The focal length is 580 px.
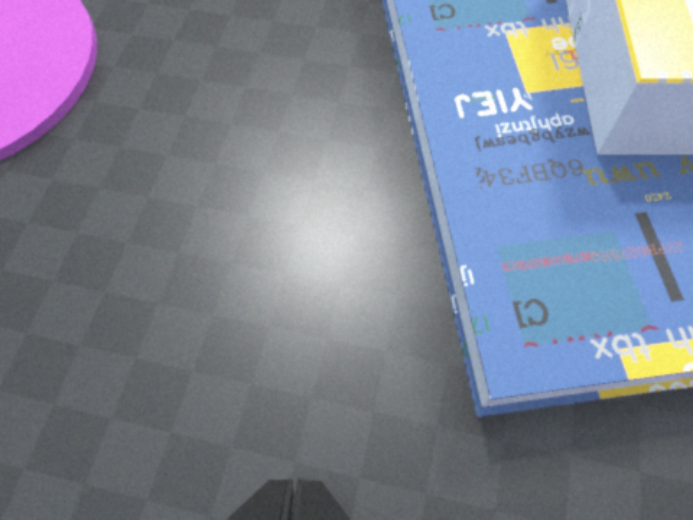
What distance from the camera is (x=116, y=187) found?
0.173 m

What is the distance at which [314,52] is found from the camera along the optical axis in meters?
0.195

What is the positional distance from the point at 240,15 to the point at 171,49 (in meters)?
0.027

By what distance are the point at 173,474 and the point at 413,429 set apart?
5.7 centimetres

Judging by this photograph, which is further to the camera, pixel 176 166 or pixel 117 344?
pixel 176 166

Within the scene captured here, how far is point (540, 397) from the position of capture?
0.138 meters

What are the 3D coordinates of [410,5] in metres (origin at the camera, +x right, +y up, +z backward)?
(0.020, 0.077, -0.177)

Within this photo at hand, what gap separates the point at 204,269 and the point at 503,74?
0.099m

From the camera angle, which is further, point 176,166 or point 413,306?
point 176,166

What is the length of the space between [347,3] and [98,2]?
0.089 metres

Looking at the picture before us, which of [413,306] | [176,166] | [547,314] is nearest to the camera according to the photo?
[547,314]

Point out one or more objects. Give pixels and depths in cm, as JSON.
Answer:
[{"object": "book", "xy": [589, 224], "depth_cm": 14.1}]

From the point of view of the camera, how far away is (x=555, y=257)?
13.7 centimetres

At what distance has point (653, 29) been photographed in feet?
0.435

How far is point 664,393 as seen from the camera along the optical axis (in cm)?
14.0

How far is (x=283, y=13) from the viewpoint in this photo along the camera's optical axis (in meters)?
0.204

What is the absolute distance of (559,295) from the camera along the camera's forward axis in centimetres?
13.3

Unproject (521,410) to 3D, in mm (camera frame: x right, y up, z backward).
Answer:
(42, -36, -139)
